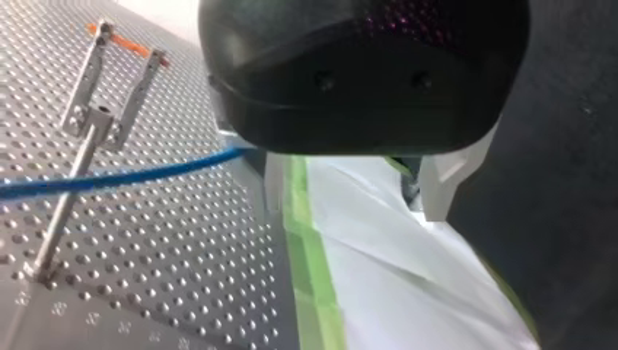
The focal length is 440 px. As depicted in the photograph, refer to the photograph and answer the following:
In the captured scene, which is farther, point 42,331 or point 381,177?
point 381,177

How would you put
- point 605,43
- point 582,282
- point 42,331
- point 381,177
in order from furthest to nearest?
1. point 381,177
2. point 605,43
3. point 582,282
4. point 42,331

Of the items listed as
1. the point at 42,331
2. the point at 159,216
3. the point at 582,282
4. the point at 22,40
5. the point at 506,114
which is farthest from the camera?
the point at 506,114

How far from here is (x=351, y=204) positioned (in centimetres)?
67.3

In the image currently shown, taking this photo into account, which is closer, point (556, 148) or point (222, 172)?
point (222, 172)

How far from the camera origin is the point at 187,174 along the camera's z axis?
46.4 cm

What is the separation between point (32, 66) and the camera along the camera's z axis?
46.7 cm

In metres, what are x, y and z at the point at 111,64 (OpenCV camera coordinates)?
(-0.262, -0.160, 0.576)

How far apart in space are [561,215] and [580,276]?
10.7cm

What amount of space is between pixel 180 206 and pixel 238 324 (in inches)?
5.32

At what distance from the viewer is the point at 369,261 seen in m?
0.541

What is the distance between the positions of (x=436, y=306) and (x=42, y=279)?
1.433 feet

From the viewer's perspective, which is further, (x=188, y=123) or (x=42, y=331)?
(x=188, y=123)

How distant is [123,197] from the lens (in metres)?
0.381

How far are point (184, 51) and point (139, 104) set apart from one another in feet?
1.959

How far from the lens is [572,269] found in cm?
64.0

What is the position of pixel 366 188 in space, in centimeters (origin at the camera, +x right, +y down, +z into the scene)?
(9.3, 0.0, 78.4)

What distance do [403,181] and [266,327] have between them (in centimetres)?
67.4

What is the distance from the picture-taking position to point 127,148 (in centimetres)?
44.4

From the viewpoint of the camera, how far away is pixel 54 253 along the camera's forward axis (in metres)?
0.277

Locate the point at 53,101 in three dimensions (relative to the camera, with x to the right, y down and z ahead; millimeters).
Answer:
(-256, -86, 437)

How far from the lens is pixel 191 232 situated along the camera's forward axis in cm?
39.4

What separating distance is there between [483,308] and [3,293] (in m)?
0.574
